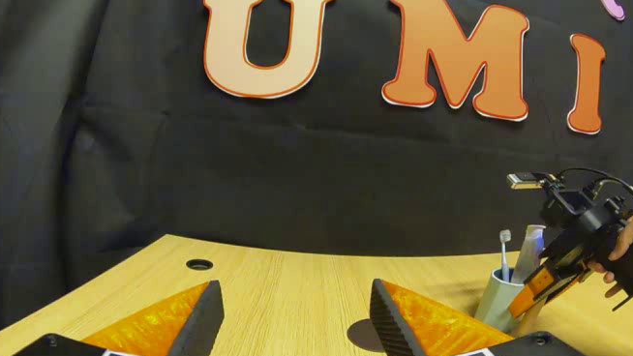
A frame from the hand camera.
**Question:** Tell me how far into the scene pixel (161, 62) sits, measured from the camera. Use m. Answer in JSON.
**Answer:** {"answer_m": 0.675}

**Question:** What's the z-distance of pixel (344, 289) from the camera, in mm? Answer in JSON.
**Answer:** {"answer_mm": 594}

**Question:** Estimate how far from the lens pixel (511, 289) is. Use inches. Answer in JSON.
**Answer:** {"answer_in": 15.3}

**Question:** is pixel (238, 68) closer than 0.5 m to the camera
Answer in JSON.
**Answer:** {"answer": false}

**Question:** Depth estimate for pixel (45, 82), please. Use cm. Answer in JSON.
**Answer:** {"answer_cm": 43.0}

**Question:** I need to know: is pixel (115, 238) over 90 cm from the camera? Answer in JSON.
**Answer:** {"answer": false}

